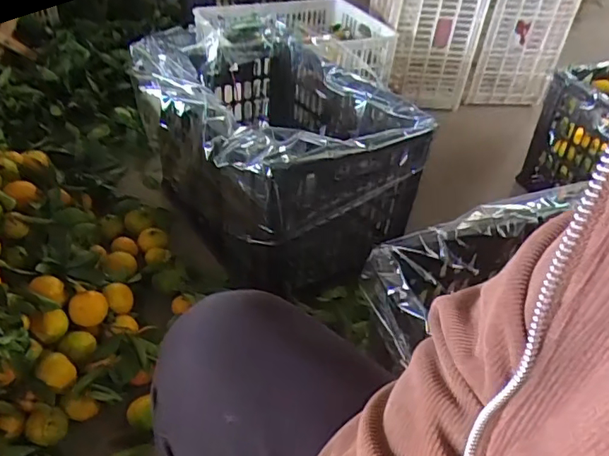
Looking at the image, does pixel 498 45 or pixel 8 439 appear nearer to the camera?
pixel 8 439

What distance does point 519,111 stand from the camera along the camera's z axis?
1.589 metres

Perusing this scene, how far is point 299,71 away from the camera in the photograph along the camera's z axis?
113.2 centimetres

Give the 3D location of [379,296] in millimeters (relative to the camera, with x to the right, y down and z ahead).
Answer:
(93, 85, 673)

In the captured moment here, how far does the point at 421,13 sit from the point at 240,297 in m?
1.064

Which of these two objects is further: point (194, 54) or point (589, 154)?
point (589, 154)

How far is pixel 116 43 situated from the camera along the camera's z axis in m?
1.515

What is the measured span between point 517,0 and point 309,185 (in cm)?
81.2

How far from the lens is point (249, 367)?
0.361 m

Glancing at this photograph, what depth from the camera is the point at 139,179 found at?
1.189 meters

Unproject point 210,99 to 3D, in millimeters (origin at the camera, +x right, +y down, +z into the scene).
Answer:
(-170, -232, 981)

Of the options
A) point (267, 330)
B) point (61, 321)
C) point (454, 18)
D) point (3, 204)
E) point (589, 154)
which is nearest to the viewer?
point (267, 330)

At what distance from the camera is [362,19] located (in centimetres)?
139.4

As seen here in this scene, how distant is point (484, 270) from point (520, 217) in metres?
0.087

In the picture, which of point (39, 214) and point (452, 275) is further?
point (39, 214)

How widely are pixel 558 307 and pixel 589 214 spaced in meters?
0.033

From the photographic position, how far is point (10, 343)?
0.661 metres

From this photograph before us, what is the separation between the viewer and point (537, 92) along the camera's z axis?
1555 mm

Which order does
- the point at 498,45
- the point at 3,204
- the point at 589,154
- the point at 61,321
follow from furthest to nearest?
the point at 498,45, the point at 589,154, the point at 3,204, the point at 61,321

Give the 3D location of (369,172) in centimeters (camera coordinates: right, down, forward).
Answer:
(10.7, -9.1, 89.1)

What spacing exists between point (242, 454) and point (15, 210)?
708mm

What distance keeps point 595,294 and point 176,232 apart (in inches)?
38.61

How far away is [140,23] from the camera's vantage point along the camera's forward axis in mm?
1594
